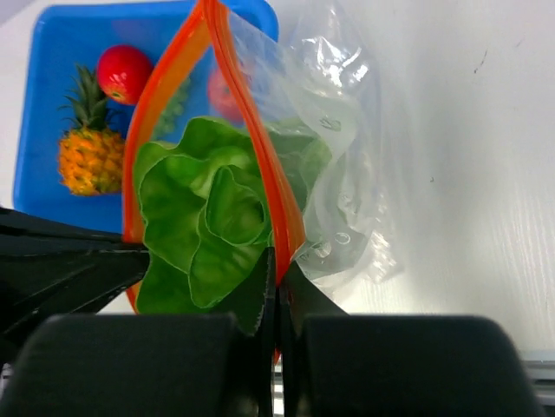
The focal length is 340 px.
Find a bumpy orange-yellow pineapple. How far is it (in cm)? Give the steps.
Location: (91, 148)
Edges: (88, 196), (96, 79)
Size in the image = √((96 - 88)² + (196 - 79)²) = 117 px
Actual size ≈ 17.7 cm
Distance from the camera = focal length · actual size / size in the image = 340 · 17.7 / 117 = 51.4 cm
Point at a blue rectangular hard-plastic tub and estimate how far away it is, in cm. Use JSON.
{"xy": [72, 35], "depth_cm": 48.6}
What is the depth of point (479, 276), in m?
0.36
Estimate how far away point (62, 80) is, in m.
0.50
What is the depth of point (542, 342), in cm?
33.3
